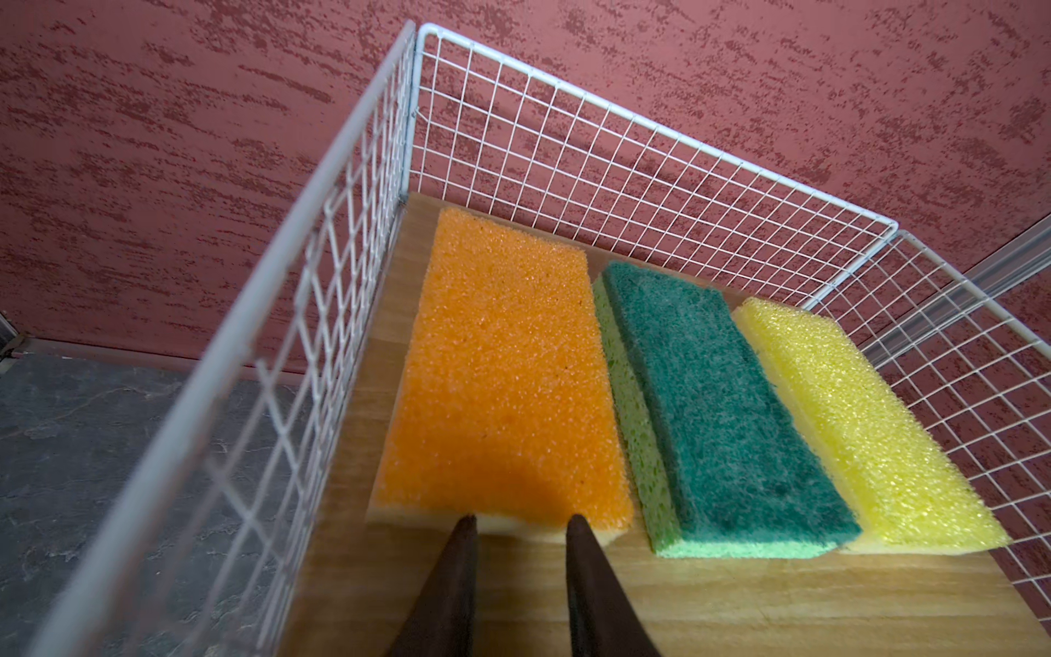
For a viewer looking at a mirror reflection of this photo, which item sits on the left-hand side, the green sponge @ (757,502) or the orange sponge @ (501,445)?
the green sponge

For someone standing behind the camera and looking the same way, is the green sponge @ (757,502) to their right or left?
right

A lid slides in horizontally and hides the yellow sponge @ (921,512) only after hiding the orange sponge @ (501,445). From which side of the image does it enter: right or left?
left

